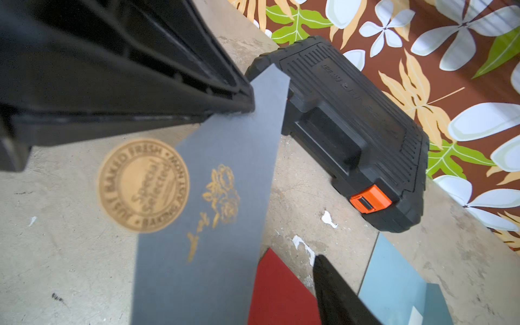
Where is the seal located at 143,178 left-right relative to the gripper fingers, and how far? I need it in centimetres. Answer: 4 centimetres to the left, more or less.
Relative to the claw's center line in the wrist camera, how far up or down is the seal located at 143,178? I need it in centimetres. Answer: 5 centimetres up in the tool frame.
